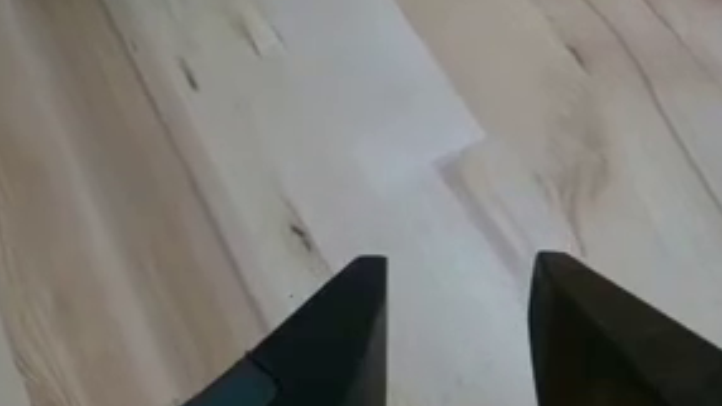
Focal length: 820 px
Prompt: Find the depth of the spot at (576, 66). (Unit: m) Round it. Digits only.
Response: 0.29

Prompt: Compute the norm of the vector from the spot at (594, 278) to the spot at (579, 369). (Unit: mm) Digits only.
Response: 15

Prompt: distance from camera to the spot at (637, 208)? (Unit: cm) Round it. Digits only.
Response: 27

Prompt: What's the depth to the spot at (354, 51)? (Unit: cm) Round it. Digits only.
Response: 30

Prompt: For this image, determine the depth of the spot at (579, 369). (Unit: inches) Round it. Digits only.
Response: 3

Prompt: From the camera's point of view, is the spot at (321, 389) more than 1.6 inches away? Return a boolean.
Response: True

